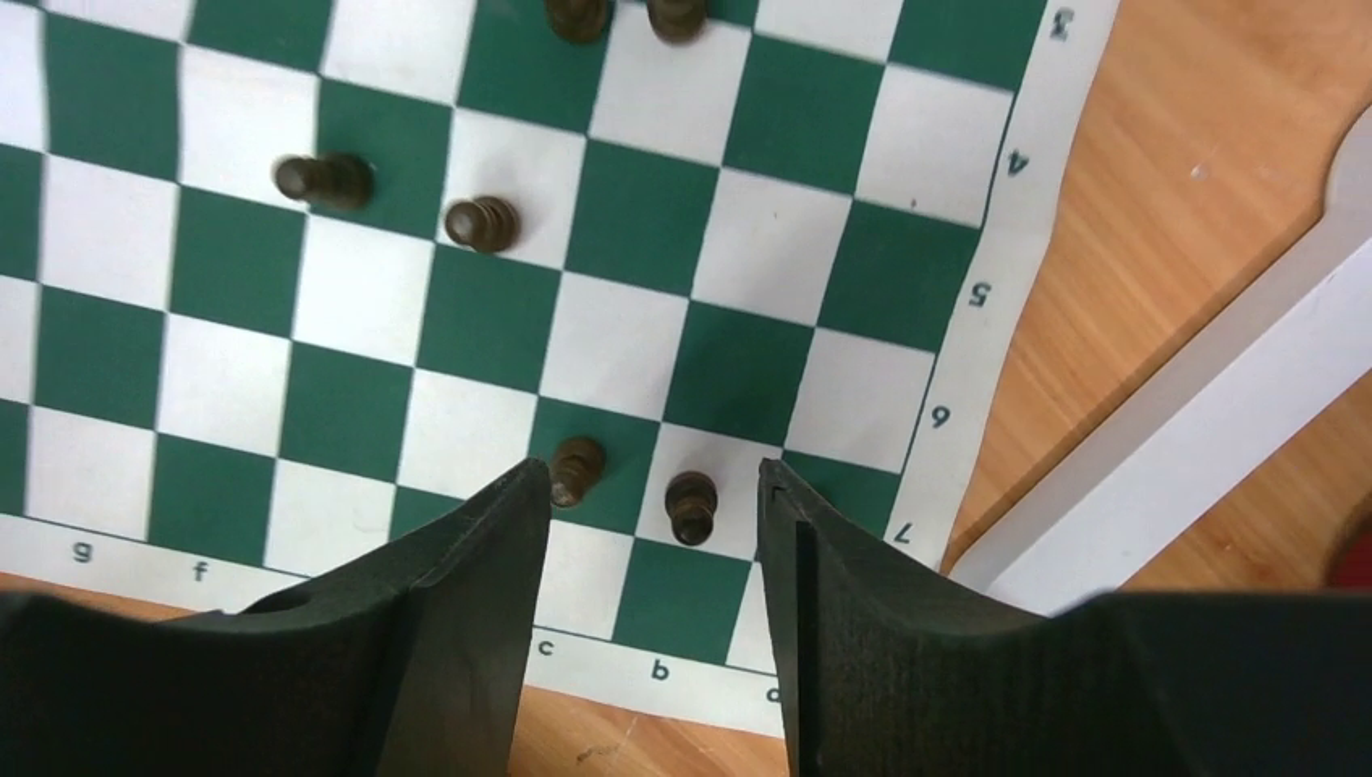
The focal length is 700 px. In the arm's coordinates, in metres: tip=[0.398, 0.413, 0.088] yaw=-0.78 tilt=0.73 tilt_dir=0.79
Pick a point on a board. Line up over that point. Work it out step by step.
Board: at (288, 368)
Going straight down, the gripper lands at: (660, 425)
Error right in the picture: about -0.110 m
Error up in the picture: about 0.017 m
Picture right, in the arm's axes = (cos(yaw), sin(yaw)) = (cos(-0.78), sin(-0.78)) = (0.711, -0.703)
Picture up, in the arm's axes = (-sin(yaw), cos(yaw)) = (0.703, 0.711)
Move = error right * picture right + error up * picture up = -0.110 * (0.711, -0.703) + 0.017 * (0.703, 0.711) = (-0.066, 0.089) m
Target = tip + move = (0.398, 0.413) + (-0.066, 0.089) = (0.332, 0.502) m
Length of the move = sqrt((-0.066)^2 + 0.089^2) = 0.111 m
Lined up before the move (within 0.02 m)? 0.111 >= 0.02, so no
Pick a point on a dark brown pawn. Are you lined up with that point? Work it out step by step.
Dark brown pawn: at (330, 178)
Going straight down, the gripper lands at: (660, 425)
Error right in the picture: about -0.084 m
Error up in the picture: about 0.068 m
Picture right, in the arm's axes = (cos(yaw), sin(yaw)) = (cos(-0.78), sin(-0.78)) = (0.711, -0.703)
Picture up, in the arm's axes = (-sin(yaw), cos(yaw)) = (0.703, 0.711)
Move = error right * picture right + error up * picture up = -0.084 * (0.711, -0.703) + 0.068 * (0.703, 0.711) = (-0.012, 0.107) m
Target = tip + move = (0.398, 0.413) + (-0.012, 0.107) = (0.386, 0.520) m
Length of the move = sqrt((-0.012)^2 + 0.107^2) = 0.108 m
Lined up (within 0.02 m)? 0.108 >= 0.02, so no
